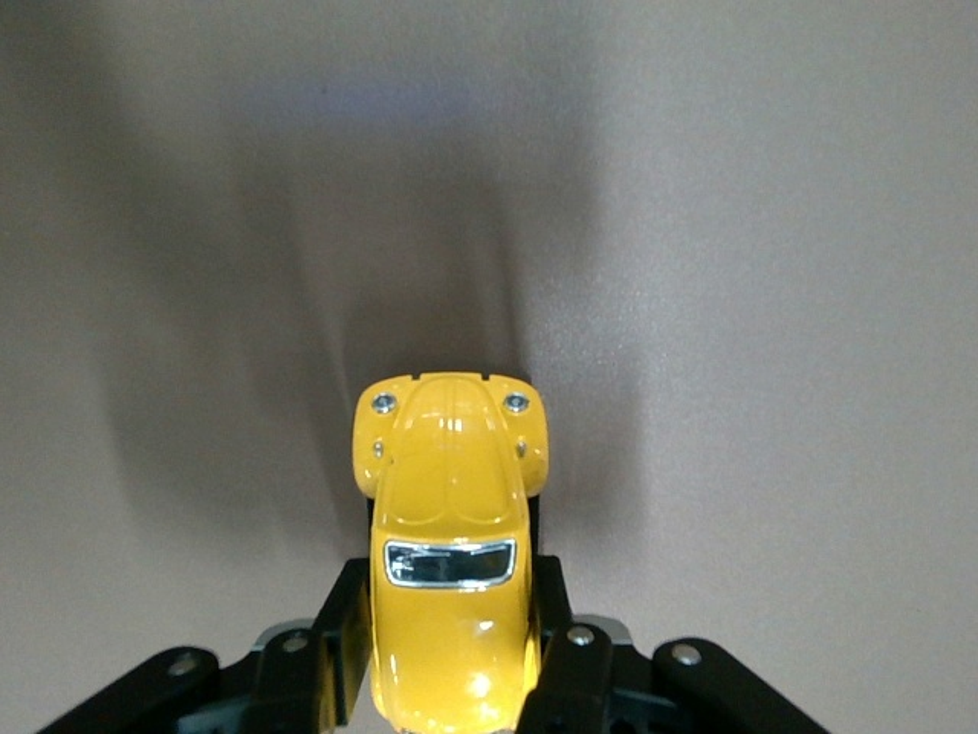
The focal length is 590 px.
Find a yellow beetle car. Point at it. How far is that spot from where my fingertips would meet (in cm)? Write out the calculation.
Where the fingertips would meet: at (453, 584), depth ≈ 16.4 cm
Yellow beetle car: at (450, 444), depth ≈ 12.8 cm
Forward = object depth - fingertip depth = 12.8 - 16.4 = -3.6 cm
Right of the fingertips ≈ 0.2 cm
Down from the fingertips ≈ -4.4 cm
Straight-line distance = sqrt(forward^2 + right^2 + down^2) = sqrt((-3.6)^2 + 0.2^2 + (-4.4)^2) = 5.7 cm
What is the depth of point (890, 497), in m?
0.161
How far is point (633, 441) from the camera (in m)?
0.156
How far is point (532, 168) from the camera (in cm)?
13.8
